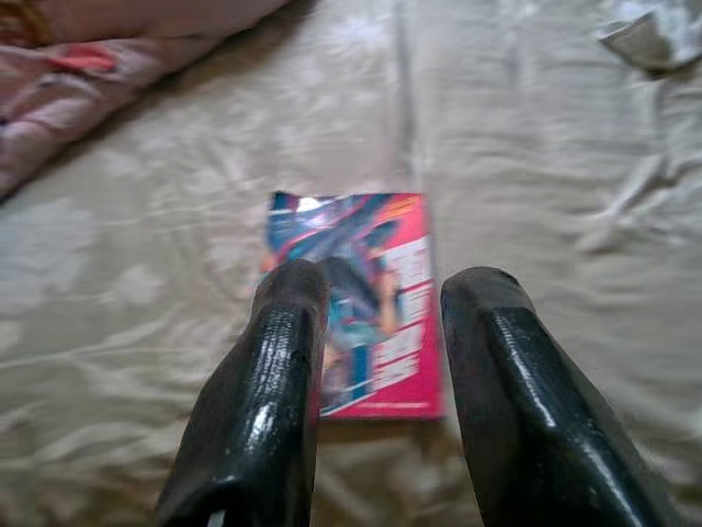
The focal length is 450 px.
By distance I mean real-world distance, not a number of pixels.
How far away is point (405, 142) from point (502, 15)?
0.288 m

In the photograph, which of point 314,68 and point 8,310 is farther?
point 314,68

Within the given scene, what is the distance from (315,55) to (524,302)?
1.800ft

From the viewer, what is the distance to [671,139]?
0.499 metres

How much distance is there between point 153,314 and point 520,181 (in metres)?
0.376

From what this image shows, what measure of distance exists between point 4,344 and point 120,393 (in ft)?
0.347

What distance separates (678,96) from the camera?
53.5cm

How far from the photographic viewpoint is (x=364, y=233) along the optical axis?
0.402 metres

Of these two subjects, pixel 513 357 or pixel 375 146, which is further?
pixel 375 146

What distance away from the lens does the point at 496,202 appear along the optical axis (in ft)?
1.454

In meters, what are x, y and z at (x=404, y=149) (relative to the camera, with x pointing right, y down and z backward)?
(0.056, -0.122, -0.474)

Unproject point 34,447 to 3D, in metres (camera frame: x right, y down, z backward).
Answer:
(-0.233, 0.135, -0.322)

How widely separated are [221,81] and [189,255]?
239 millimetres

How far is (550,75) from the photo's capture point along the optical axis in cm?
54.8

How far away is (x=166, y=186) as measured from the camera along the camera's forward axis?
1.444 ft

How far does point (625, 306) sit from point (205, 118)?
463 mm

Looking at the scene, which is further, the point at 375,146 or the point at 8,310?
the point at 375,146

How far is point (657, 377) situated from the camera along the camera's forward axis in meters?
0.350

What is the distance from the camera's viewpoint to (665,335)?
1.213ft

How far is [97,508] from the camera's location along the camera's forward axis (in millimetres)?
317

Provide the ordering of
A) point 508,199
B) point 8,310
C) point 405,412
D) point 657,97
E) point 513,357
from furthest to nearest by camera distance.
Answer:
point 657,97
point 508,199
point 8,310
point 405,412
point 513,357

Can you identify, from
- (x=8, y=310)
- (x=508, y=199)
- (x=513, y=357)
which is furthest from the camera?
(x=508, y=199)

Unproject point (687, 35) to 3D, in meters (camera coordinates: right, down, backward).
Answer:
(0.432, -0.293, -0.562)
